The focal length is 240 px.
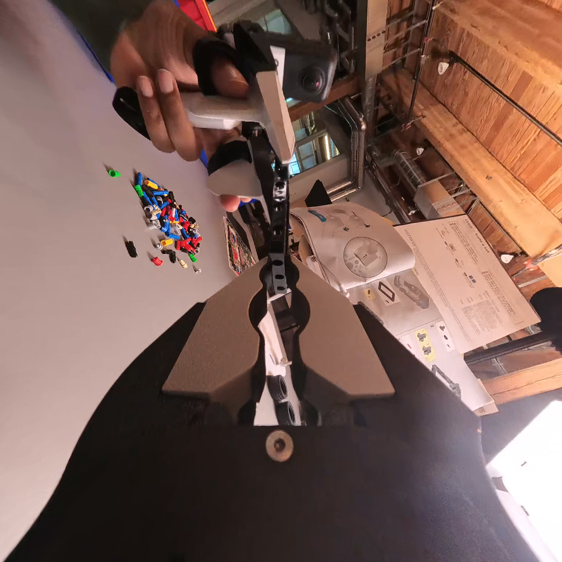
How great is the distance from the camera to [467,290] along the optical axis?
49.3cm

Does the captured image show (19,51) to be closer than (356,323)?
No

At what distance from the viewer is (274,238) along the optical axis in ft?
0.395

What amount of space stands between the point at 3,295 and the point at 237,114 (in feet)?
0.542

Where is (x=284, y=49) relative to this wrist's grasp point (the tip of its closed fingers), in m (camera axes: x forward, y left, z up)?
(0.057, -0.003, 0.191)

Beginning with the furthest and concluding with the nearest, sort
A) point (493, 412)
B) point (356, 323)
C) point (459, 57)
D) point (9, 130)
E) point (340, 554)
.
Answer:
point (459, 57)
point (493, 412)
point (9, 130)
point (356, 323)
point (340, 554)

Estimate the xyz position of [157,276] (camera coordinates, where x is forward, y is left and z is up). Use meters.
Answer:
(0.251, 0.132, 0.005)

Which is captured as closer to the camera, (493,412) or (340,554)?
(340,554)

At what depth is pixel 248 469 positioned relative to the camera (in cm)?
4.6

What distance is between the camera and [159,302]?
240 mm

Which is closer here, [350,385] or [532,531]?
[350,385]

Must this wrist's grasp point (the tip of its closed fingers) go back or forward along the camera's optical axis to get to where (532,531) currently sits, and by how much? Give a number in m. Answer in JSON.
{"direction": "forward", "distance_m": 0.261}

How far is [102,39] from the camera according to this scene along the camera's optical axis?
17.7 cm

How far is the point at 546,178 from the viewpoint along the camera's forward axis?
8.091 ft

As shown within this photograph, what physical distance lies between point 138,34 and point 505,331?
0.687 m

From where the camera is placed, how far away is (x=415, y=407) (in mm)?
60

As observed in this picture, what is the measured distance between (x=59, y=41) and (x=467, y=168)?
3913 millimetres

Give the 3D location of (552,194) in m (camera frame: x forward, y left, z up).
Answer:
(2.470, -2.844, 0.903)

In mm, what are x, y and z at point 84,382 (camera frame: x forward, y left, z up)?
(146, 122, -63)

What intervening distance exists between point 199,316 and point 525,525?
709 millimetres

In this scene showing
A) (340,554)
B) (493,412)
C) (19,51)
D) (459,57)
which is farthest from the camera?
(459,57)

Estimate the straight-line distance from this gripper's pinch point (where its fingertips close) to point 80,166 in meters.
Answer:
0.205

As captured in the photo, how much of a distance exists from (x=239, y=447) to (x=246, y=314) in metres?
0.046

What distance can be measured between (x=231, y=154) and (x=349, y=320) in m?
0.187

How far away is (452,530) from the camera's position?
0.039 m

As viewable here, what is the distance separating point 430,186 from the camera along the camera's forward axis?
128.64 inches

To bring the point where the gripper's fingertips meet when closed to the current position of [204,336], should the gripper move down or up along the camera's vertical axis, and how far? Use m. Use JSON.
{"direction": "down", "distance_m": 0.033}
